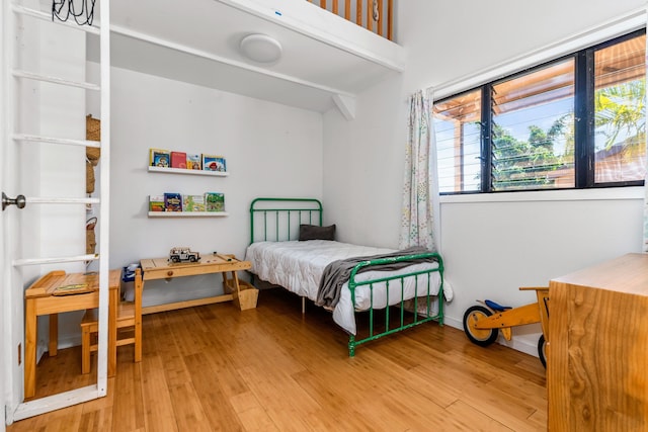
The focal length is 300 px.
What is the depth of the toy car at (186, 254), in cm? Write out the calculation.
Edges: (169, 255), (199, 254)
True size ≈ 29.2 cm
Size in pixels = √((199 − 169)² + (255 − 254)²) = 30 px
Distance = focal length × true size / size in pixels = 300 × 29.2 / 30 = 292.0 cm
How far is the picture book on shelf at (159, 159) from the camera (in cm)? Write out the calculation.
Edges: (149, 158), (170, 158)
True size ≈ 21.8 cm
Size in pixels = 170 − 149 = 21 px
Distance = focal length × true size / size in pixels = 300 × 21.8 / 21 = 311.4 cm
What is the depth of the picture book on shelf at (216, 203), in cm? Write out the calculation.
Edges: (205, 202), (225, 202)
True size ≈ 22.7 cm
Size in pixels = 225 − 205 = 20 px
Distance = focal length × true size / size in pixels = 300 × 22.7 / 20 = 340.5 cm
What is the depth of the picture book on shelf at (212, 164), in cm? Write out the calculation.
Edges: (201, 162), (226, 164)
True size ≈ 28.5 cm
Size in pixels = √((226 − 201)² + (164 − 162)²) = 25 px
Distance = focal length × true size / size in pixels = 300 × 28.5 / 25 = 342.0 cm
